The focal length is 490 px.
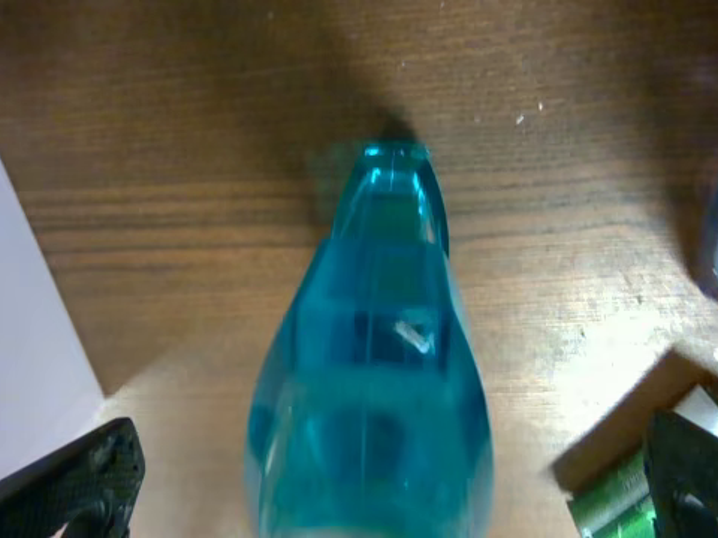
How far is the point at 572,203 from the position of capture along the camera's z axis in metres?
0.178

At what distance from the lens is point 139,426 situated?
247mm

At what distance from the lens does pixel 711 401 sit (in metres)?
0.189

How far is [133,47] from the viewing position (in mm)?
173

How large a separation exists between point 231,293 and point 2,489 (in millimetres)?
145

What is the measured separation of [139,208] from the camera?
0.198 meters

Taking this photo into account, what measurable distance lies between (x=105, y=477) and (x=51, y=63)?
165 mm

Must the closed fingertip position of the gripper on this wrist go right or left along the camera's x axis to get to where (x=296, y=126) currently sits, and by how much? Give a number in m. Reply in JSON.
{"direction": "left", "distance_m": 0.025}

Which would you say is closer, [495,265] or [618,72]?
[618,72]

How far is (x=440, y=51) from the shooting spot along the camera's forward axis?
16.2cm

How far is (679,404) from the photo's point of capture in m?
0.203

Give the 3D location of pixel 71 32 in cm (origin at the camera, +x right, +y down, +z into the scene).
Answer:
(-10.2, -8.4, 17.3)

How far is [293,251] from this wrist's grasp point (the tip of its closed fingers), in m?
0.115

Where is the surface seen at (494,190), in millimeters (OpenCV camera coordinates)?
(50, -29, 179)

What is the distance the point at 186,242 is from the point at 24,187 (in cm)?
6.8

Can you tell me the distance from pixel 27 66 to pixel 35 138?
1.03 inches

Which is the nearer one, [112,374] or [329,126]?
[329,126]

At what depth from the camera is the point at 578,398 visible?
21.2cm

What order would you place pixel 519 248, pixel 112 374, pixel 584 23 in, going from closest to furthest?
pixel 584 23
pixel 519 248
pixel 112 374

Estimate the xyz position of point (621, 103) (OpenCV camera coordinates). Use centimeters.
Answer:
(9.0, -5.7, 16.2)

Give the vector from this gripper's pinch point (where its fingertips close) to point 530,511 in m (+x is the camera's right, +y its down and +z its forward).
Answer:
(0.084, 0.089, 0.147)

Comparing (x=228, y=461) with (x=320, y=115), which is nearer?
(x=320, y=115)

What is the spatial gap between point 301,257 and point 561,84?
11.5 cm

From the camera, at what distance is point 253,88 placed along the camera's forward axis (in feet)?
0.571

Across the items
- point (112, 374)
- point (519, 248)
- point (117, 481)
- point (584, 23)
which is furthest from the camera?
point (112, 374)

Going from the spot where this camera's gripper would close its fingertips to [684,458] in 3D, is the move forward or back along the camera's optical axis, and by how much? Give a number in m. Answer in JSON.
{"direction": "back", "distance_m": 0.020}

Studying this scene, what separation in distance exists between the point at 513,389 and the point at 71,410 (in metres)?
0.197
